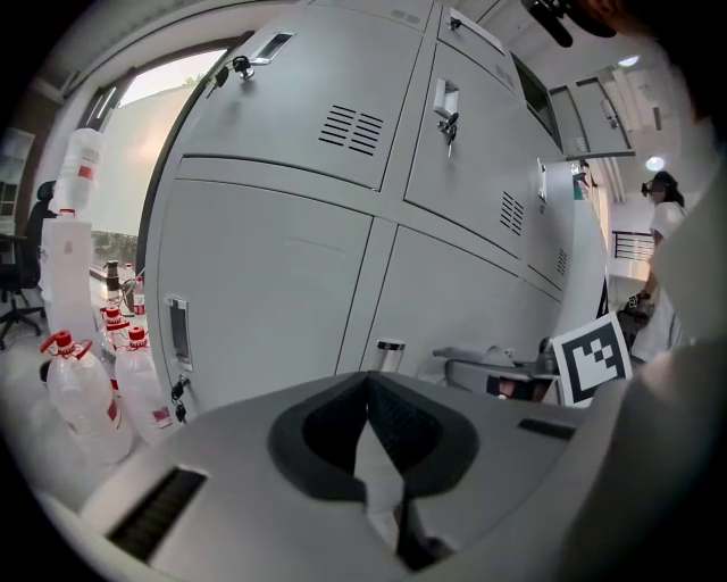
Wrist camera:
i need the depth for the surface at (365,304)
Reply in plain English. Roughly 8.0 inches from the viewpoint.
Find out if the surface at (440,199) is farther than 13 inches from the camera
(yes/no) no
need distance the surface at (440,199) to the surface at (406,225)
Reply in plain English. approx 2.5 inches
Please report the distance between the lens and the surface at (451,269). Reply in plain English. I'd estimate 8.7 inches.
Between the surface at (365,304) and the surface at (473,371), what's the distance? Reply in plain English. Looks like 5.8 inches.
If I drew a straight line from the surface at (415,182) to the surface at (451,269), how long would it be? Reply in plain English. I get 4.9 inches.
